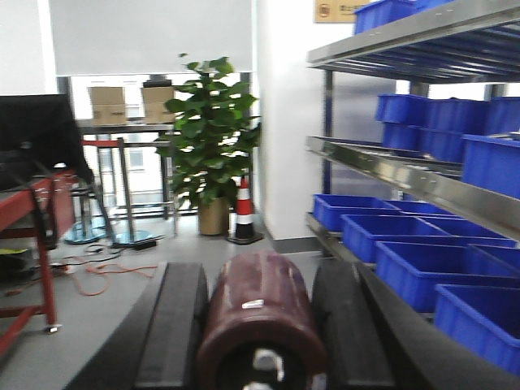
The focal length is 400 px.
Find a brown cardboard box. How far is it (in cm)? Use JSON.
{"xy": [156, 97], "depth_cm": 320.3}
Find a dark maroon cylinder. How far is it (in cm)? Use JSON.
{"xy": [258, 305], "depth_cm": 9.1}
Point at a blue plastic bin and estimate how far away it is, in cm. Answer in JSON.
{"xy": [479, 317], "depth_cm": 125.7}
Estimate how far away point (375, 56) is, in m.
1.950
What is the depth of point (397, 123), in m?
2.353
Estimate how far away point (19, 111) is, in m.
2.128
